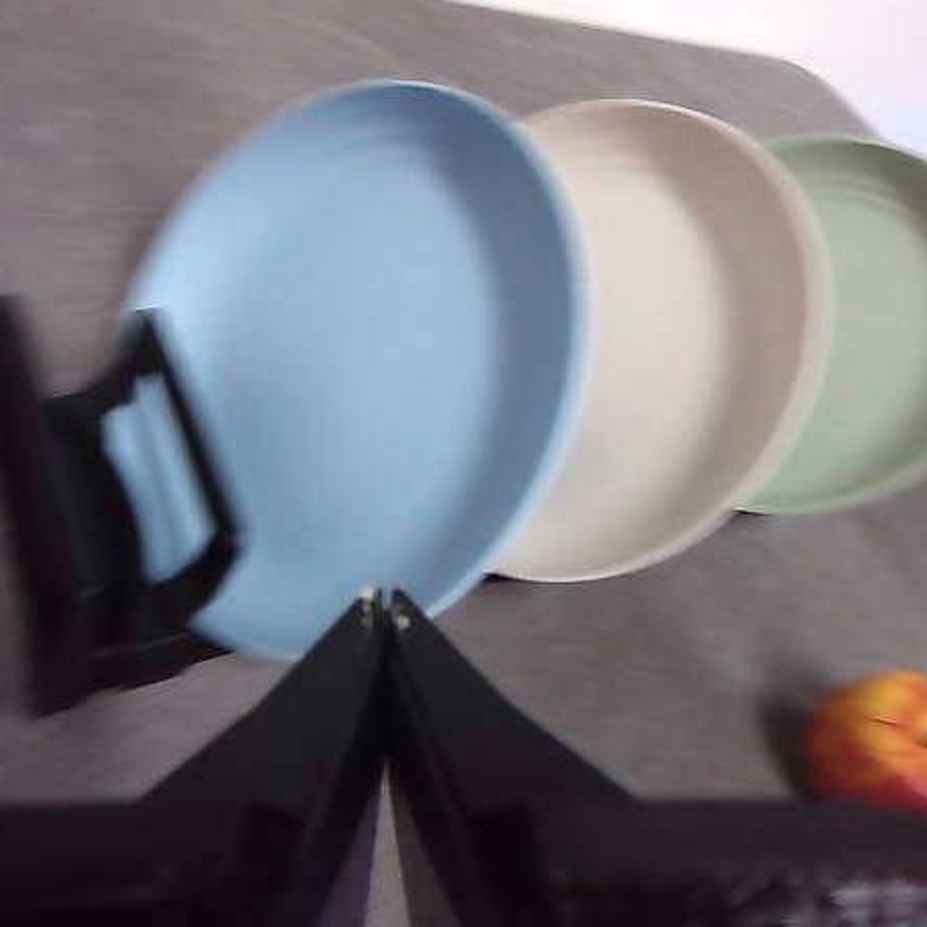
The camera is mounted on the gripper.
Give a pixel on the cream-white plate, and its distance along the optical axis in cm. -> (696, 331), 37.3 centimeters
